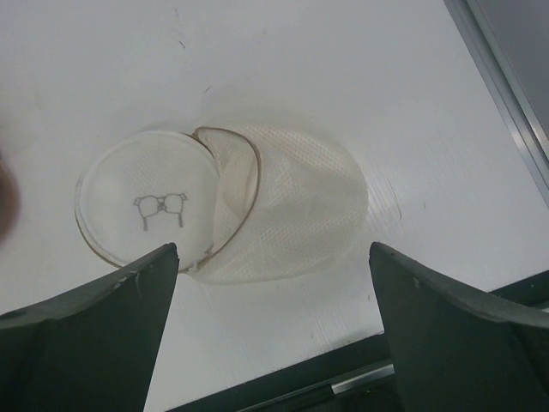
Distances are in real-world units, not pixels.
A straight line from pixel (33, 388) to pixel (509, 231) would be 41 cm long.
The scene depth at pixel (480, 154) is 35 cm.
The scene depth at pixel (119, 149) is 35 cm.
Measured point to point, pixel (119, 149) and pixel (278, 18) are 24 cm apart.
